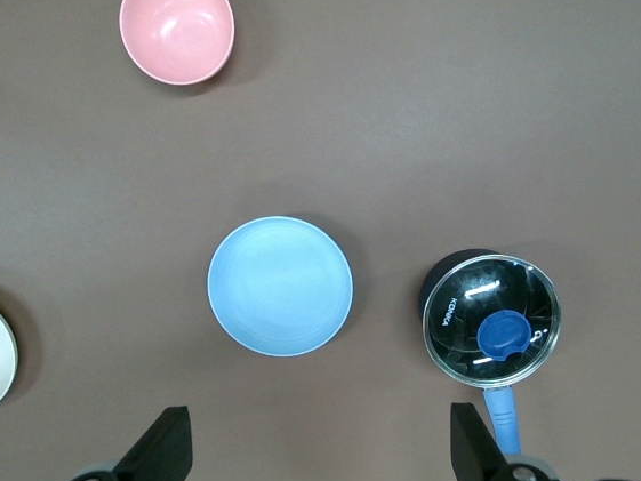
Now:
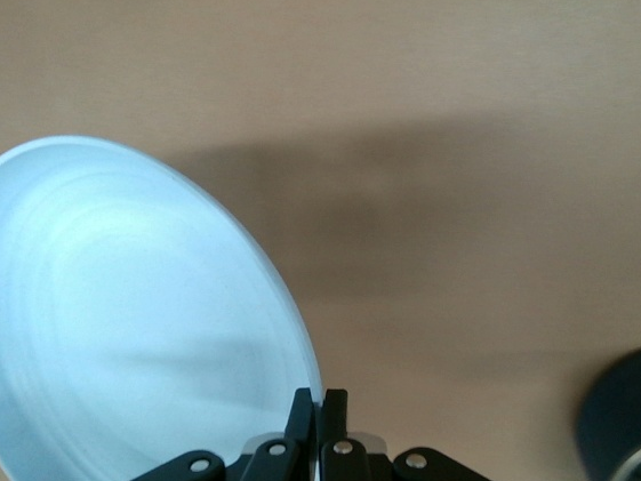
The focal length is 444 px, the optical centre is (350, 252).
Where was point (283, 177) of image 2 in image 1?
[236, 194]
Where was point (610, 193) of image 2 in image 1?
[406, 180]
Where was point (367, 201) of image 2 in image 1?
[284, 201]
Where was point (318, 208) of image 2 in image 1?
[257, 209]
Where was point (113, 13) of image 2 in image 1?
[130, 115]
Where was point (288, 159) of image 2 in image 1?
[237, 184]
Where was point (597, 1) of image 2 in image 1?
[377, 93]
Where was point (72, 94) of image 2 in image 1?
[102, 162]
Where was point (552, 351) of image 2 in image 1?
[398, 271]
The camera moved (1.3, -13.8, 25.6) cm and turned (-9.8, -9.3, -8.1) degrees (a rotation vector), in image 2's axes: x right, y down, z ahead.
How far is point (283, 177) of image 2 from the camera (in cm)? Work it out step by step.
Match in image 1: (236, 194)
Lens distortion: small
Corrected for the turn = (236, 194) rotated by (9.8, 9.3, 8.1) degrees = (322, 106)
Disparity in y = 106 - 177 = -71 px
Pixels from centre = 106 - 252 = -146 px
Depth = (focal length * move down - pixels from centre * move ahead) / disparity = (444 * (-13.8) - (-146) * 25.6) / (-71) = (-6127.2 - (-3737.6)) / (-71) = -2389.6 / (-71) = 33.7 cm
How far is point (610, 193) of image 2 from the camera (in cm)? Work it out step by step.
Match in image 1: (406, 180)
Lens distortion: small
Corrected for the turn = (406, 180) rotated by (9.8, 9.3, 8.1) degrees = (502, 110)
Disparity in x = 502 - 610 = -108 px
Pixels from centre = 502 - 350 = 152 px
Depth = (focal length * move right - pixels from centre * move ahead) / disparity = (444 * 1.3 - 152 * 25.6) / (-108) = (577.2 - 3891.2) / (-108) = -3314 / (-108) = 30.7 cm
